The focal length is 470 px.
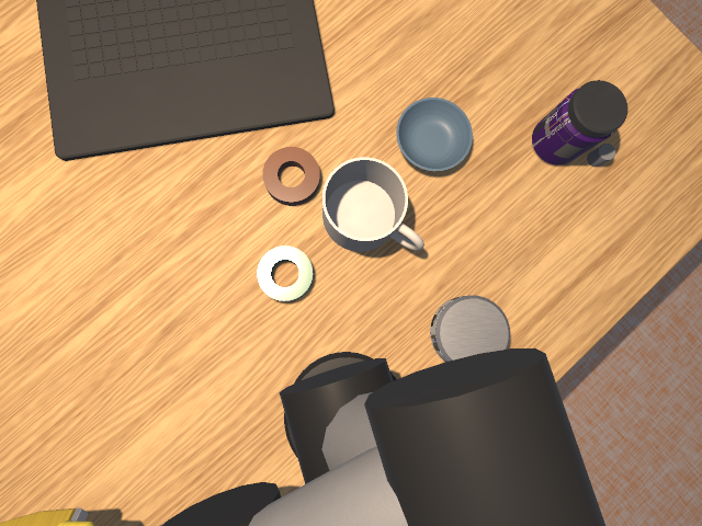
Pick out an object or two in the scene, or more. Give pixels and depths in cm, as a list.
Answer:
- jar [579, 122]: 48.6 cm
- mug [366, 206]: 56.0 cm
- can [468, 328]: 51.8 cm

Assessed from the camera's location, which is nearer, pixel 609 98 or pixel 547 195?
pixel 609 98

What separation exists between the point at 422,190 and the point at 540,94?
19.8 centimetres

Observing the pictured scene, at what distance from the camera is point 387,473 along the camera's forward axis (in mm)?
250

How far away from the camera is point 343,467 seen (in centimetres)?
29.4

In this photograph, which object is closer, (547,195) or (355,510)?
(355,510)

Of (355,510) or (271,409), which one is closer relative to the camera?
(355,510)

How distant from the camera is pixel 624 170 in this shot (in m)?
0.588

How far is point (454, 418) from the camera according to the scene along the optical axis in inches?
8.40

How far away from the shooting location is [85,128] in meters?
0.545

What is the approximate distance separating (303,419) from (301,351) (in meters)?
0.156

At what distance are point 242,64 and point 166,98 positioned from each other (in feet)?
0.331

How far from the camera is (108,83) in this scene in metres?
0.553

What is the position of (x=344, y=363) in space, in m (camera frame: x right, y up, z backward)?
(-0.007, -0.110, -0.506)

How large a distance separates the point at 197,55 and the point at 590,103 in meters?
0.450

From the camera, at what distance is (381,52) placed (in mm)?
590

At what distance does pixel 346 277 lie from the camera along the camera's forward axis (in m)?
0.552

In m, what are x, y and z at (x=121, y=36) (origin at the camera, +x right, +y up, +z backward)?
(-0.278, 0.274, -0.560)
